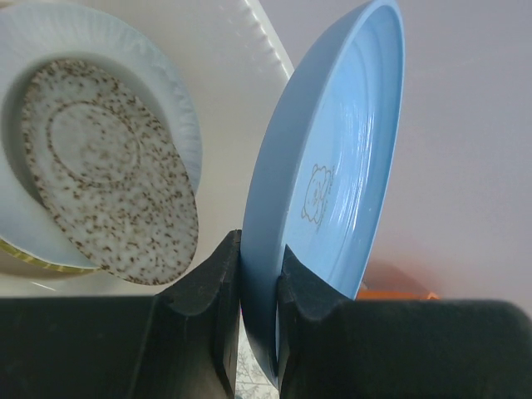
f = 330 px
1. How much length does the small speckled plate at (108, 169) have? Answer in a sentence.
It measures roughly 170 millimeters.
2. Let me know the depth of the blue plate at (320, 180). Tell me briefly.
Approximately 193 millimeters.
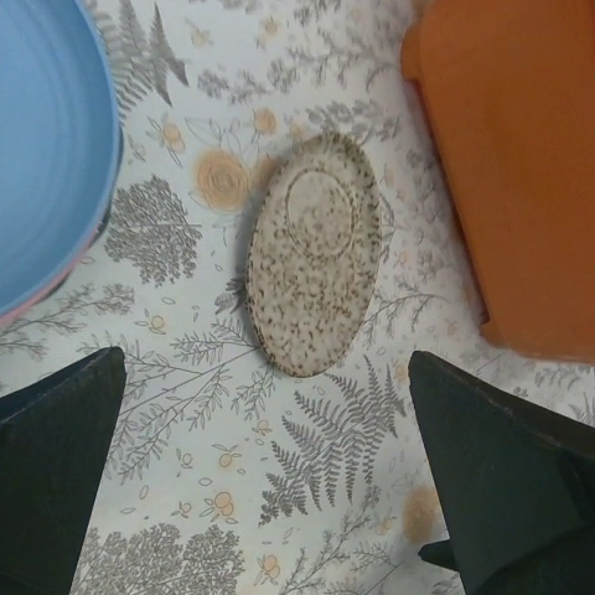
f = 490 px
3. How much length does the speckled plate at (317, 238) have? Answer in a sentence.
It measures roughly 173 millimeters.
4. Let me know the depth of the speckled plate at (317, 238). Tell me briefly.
Approximately 349 millimeters.
